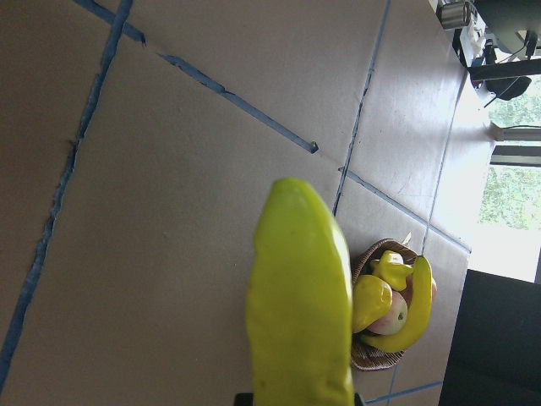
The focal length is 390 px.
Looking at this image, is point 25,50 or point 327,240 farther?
point 25,50

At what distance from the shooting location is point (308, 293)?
117 mm

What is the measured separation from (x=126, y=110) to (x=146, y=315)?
0.197 meters

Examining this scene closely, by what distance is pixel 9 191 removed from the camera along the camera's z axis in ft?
0.944

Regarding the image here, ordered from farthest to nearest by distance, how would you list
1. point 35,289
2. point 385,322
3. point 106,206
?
point 385,322 → point 106,206 → point 35,289

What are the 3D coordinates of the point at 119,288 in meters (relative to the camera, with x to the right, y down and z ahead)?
(-0.140, 0.076, 0.363)

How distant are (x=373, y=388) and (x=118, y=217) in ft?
2.170

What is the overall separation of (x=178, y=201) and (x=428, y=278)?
456mm

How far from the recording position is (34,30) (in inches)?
11.27

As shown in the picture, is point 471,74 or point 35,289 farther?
point 471,74

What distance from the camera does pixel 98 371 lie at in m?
0.357

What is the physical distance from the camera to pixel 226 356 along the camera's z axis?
1.561ft

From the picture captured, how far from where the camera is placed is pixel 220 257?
44.9 centimetres

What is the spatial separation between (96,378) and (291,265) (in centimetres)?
32.1

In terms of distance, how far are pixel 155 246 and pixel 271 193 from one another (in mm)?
285

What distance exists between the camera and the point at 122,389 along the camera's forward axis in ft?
1.238

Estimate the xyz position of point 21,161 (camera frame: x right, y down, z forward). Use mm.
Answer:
(-185, -33, 291)

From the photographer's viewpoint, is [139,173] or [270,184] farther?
[270,184]

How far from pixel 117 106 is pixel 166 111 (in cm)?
4.9

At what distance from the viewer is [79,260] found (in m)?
0.332

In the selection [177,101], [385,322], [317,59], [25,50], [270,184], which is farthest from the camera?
[385,322]

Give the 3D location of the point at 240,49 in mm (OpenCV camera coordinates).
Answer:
(-34, -172, 433)

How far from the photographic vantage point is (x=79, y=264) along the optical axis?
0.332 metres
